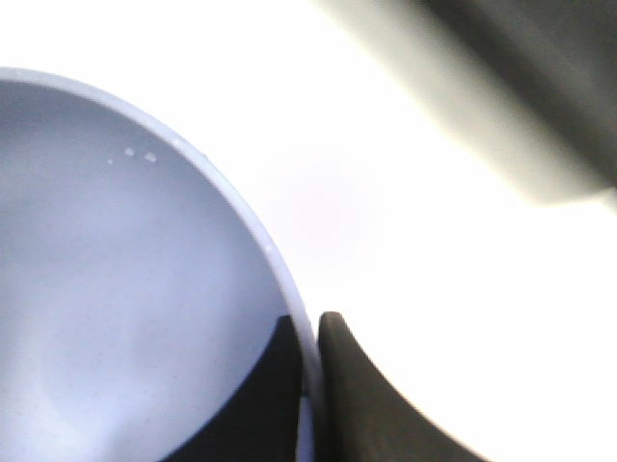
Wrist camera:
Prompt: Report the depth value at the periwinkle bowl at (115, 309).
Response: Approx. 6.1 in

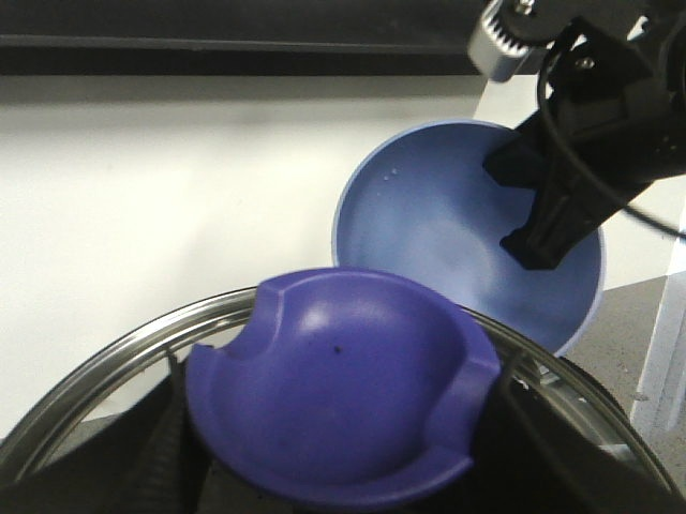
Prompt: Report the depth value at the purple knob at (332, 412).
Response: Approx. 4.1 in

